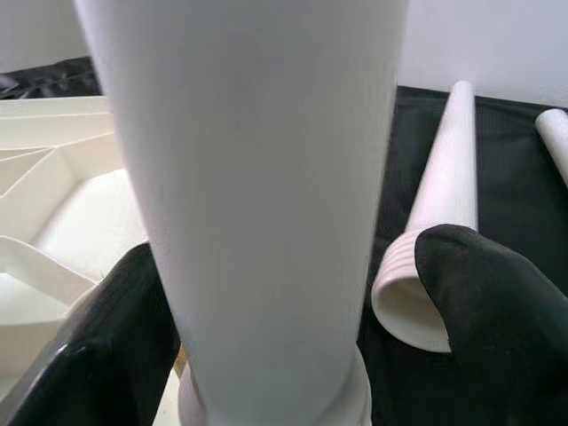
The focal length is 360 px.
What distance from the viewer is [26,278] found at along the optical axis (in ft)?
0.66

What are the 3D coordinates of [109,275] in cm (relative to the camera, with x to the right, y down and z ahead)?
(-3.6, 1.4, 7.4)

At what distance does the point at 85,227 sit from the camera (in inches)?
9.75

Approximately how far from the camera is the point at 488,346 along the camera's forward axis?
0.07 metres

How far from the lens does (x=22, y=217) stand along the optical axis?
0.826 feet

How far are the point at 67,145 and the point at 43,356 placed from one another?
1.072 feet

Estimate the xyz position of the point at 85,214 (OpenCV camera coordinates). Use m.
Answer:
(-0.146, 0.004, 0.261)

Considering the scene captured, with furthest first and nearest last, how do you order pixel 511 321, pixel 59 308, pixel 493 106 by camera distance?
pixel 493 106 > pixel 59 308 > pixel 511 321

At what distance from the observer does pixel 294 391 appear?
2.62 inches

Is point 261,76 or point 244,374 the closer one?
point 261,76

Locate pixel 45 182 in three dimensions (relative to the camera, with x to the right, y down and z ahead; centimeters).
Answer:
(-18.7, -2.0, 27.9)

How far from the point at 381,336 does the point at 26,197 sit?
0.27 metres

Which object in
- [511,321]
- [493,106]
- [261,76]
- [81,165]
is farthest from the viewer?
[493,106]

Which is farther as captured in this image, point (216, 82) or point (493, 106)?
point (493, 106)

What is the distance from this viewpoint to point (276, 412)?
6.9cm

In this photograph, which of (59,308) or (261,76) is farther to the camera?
(59,308)

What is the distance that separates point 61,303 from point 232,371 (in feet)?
0.54

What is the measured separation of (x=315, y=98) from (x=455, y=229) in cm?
6.4

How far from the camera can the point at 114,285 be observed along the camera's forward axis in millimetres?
66

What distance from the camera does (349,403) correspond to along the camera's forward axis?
0.240 ft

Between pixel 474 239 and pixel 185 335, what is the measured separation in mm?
65

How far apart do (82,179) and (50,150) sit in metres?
0.07

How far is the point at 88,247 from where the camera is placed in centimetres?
22.9
